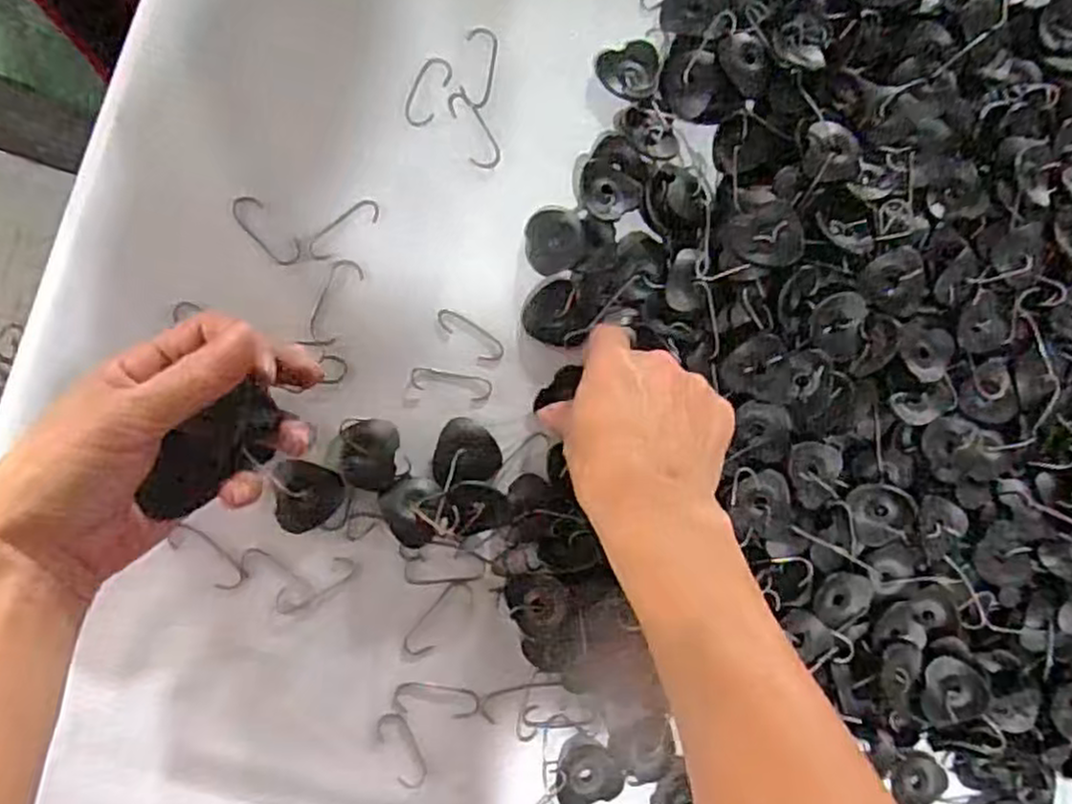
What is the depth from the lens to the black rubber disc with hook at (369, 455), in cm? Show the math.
Edges: (369, 418), (369, 491)
Physical size across the view: about 3.7 cm
Apparent size = 491 - 418 = 73 px
Focal length: about 760 px
Distance = focal length * physical size / apparent size = 760 * 3.7 / 73 = 38.5 cm
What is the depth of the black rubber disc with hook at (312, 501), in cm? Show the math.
Edges: (274, 495), (345, 495)
Physical size across the view: about 3.6 cm
Apparent size = 345 - 274 = 71 px
Distance = focal length * physical size / apparent size = 760 * 3.6 / 71 = 38.5 cm
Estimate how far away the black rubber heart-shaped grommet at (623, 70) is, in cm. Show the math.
Edges: (594, 70), (659, 70)
Physical size across the view: about 3.6 cm
Apparent size = 659 - 594 = 65 px
Distance = focal length * physical size / apparent size = 760 * 3.6 / 65 = 42.1 cm
